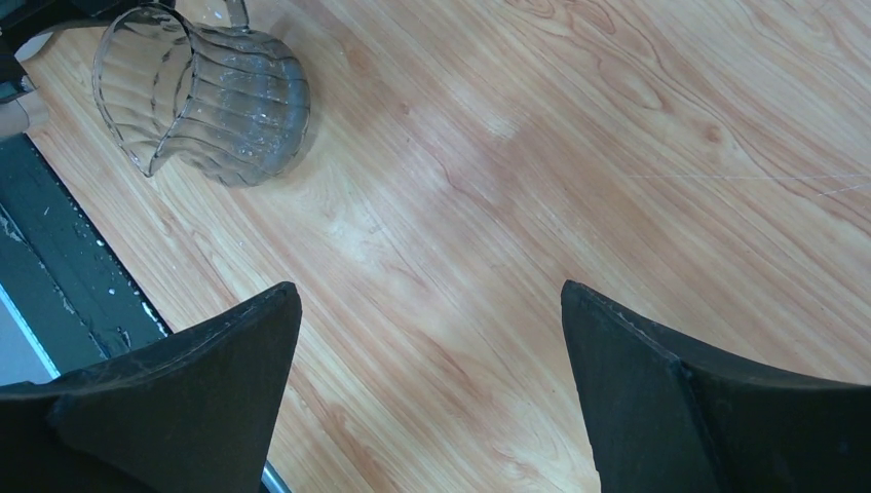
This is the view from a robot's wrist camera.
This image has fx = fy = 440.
Left of the end effector or right of it, where's the jug?

left

How far off is the jug from whoever took this picture? (Unit: inches) Number only.

9.7

